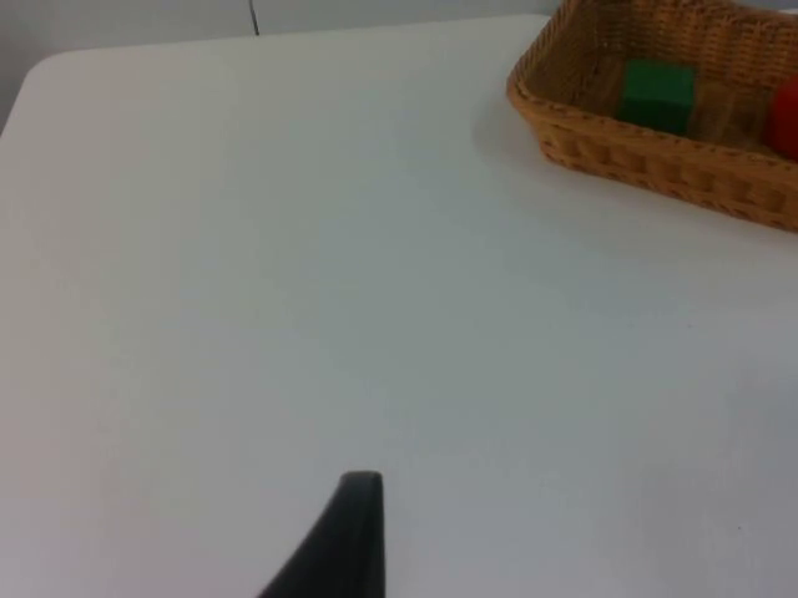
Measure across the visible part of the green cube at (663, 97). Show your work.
Physical span ≈ 4.8 cm
Endpoints: (624, 89), (692, 103)
Span in pixels = √((692 − 624)² + (103 − 89)²) = 69 px
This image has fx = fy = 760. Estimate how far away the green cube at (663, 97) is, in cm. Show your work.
Depth = focal length × physical span ÷ span in pixels = 760 × 4.8 ÷ 69 = 52.9 cm
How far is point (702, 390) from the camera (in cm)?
46.2
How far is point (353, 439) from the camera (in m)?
0.450
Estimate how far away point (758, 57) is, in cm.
61.7
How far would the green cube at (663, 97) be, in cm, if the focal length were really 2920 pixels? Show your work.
Depth = focal length × physical span ÷ span in pixels = 2920 × 4.8 ÷ 69 = 203.1 cm
